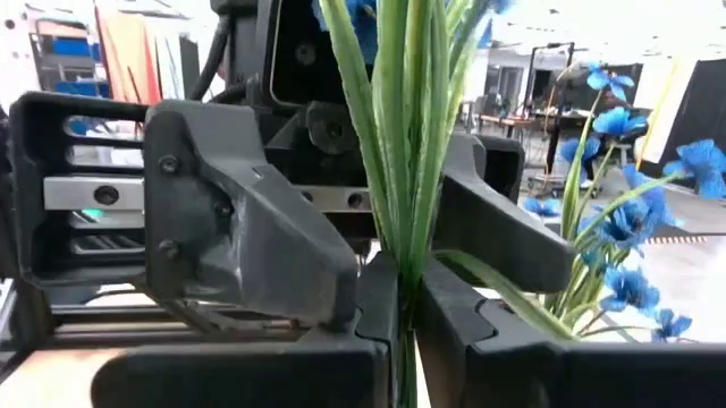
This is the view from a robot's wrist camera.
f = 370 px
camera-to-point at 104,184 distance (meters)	0.116
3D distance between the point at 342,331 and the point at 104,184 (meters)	0.101
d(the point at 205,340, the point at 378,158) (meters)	0.527
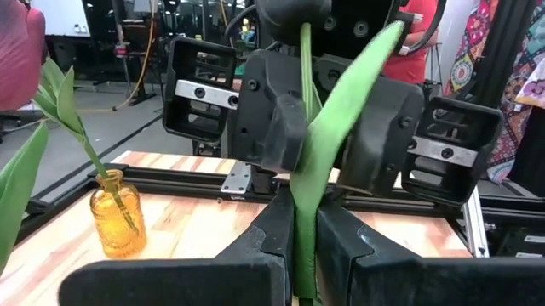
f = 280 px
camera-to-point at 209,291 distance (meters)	0.036
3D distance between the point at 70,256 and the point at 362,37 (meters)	0.498
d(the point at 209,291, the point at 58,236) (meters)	0.558
